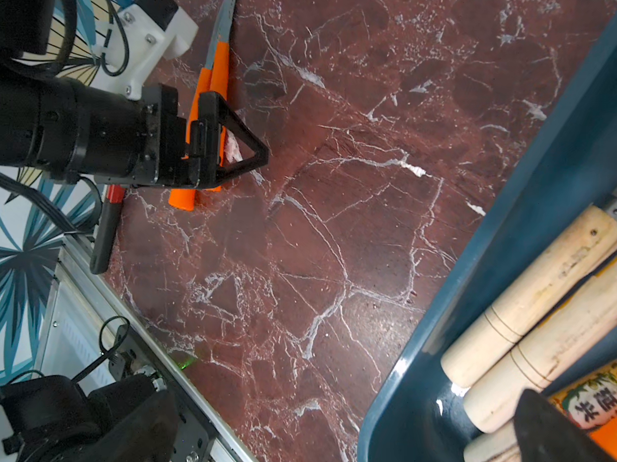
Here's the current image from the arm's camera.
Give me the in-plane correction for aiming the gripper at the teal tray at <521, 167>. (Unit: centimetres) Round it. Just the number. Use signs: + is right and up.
[8, 4]
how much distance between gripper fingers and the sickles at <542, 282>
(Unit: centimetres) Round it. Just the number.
15
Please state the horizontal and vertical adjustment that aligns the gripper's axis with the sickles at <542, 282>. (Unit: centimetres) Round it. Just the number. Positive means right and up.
[11, -3]
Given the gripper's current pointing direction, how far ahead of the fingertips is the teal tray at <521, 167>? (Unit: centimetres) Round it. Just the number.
8
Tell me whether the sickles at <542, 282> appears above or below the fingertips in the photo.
above
